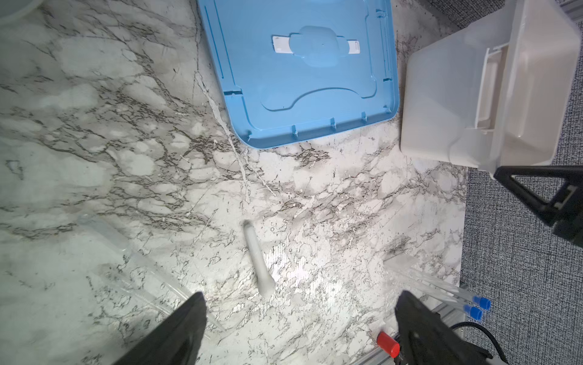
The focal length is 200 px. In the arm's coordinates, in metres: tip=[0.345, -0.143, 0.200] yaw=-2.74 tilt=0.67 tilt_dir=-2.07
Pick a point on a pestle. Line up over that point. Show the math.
Pestle: pixel (259, 258)
Going straight down, the gripper lands at: (216, 221)
Offset right in the image ~ 0.050 m
Offset up in the image ~ -0.051 m
Image right, in the arm's axes = (cos(yaw), sin(yaw)) = (cos(-2.74), sin(-2.74)) = (-0.920, -0.391)
Image up, in the arm's axes = (-sin(yaw), cos(yaw)) = (0.391, -0.920)
Move = offset right * image right + offset up * image up = 0.050 * (-0.920, -0.391) + (-0.051) * (0.391, -0.920) = (-0.066, 0.027) m
Target = tip + move = (0.345, -0.143) + (-0.066, 0.027) = (0.279, -0.116) m
Length of the move = sqrt((-0.066)**2 + 0.027**2) = 0.071 m
Lined up before the move (within 0.02 m)? 0.071 >= 0.02, so no
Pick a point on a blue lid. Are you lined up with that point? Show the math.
Blue lid: pixel (303, 73)
Going straight down, the gripper lands at: (216, 221)
Offset right in the image ~ 0.124 m
Offset up in the image ~ 0.192 m
Image right, in the arm's axes = (cos(yaw), sin(yaw)) = (cos(-2.74), sin(-2.74)) = (-0.920, -0.391)
Image up, in the arm's axes = (-sin(yaw), cos(yaw)) = (0.391, -0.920)
Move = offset right * image right + offset up * image up = 0.124 * (-0.920, -0.391) + 0.192 * (0.391, -0.920) = (-0.039, -0.225) m
Target = tip + move = (0.345, -0.143) + (-0.039, -0.225) = (0.306, -0.368) m
Length of the move = sqrt((-0.039)**2 + (-0.225)**2) = 0.228 m
Lined up (within 0.02 m)? 0.228 >= 0.02, so no
